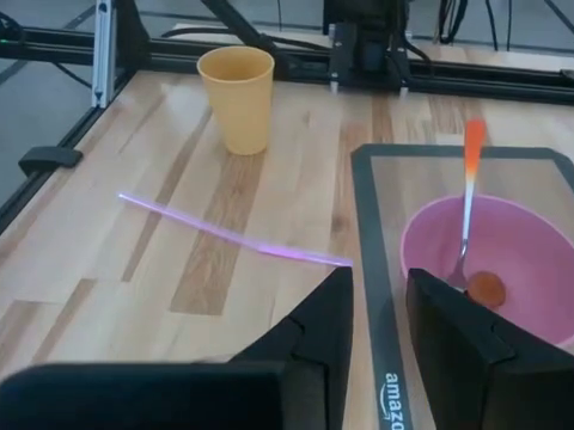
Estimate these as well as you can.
Operator: The gripper needs to line up with the pink plastic bowl seen at (500, 268); what side-to-side move does that take (cm)?
Robot: right 13.7
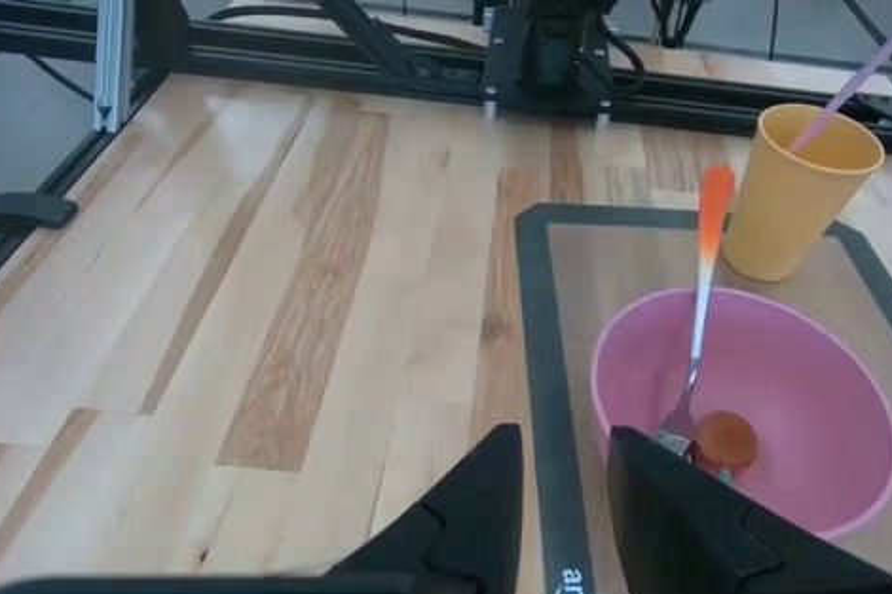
Operator: The gripper needs to line up with the orange-handled fork seen at (706, 285); what side-to-side move does that take (cm)?
Robot: right 9.8
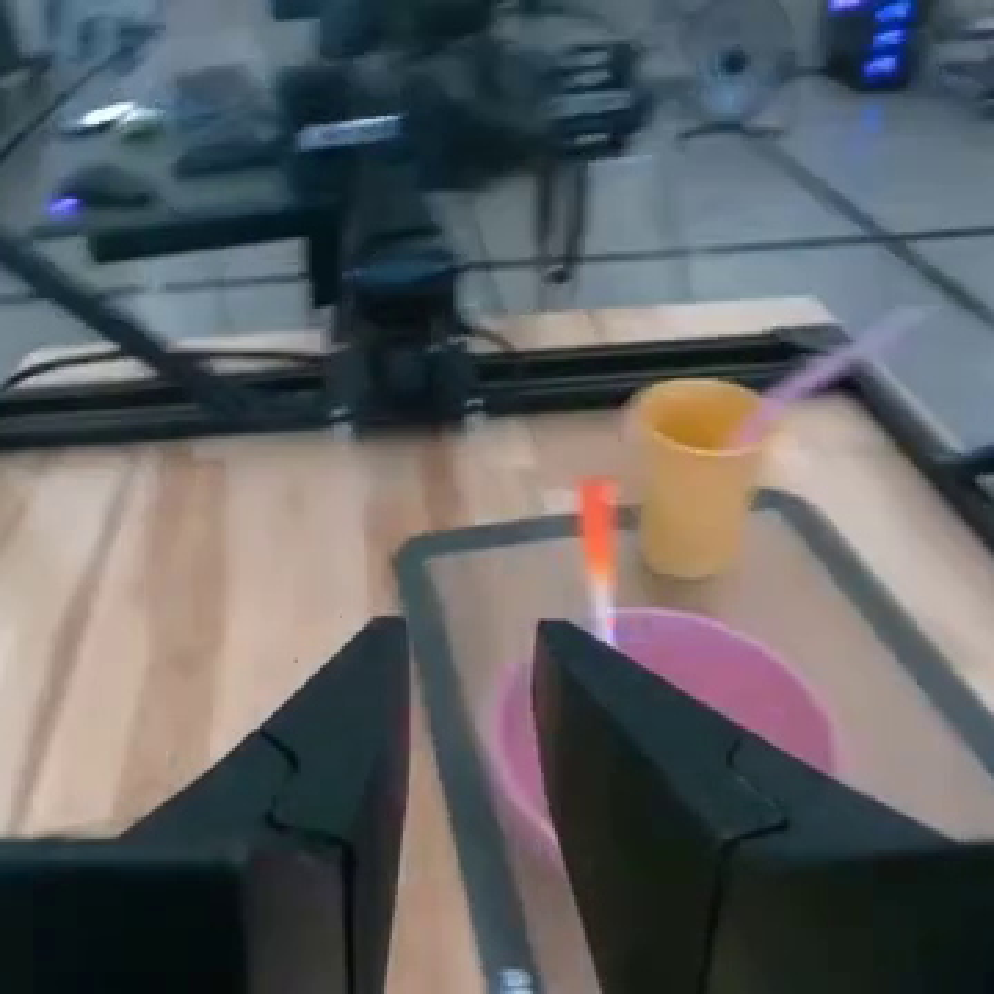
Operator: The gripper needs to line up with the orange-handled utensil seen at (597, 520); what side-to-side move does that take (cm)?
Robot: right 9.5
